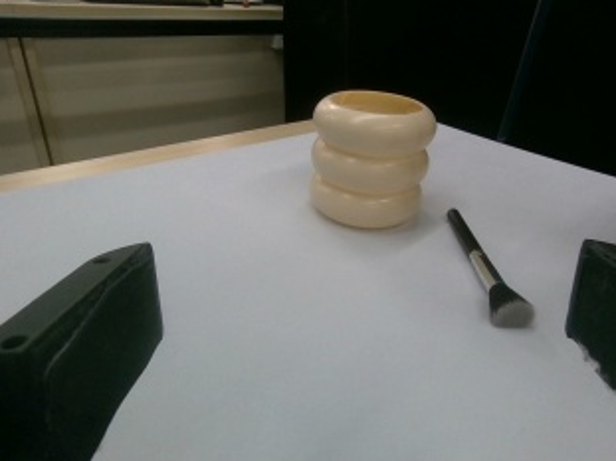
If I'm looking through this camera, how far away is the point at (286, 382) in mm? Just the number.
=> 221
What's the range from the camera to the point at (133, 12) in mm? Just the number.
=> 1091
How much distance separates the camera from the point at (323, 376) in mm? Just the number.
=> 226
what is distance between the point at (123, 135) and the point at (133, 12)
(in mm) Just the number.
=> 550
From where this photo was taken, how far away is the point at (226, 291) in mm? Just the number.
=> 282
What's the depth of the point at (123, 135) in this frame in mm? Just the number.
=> 1549
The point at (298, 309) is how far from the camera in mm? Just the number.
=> 271
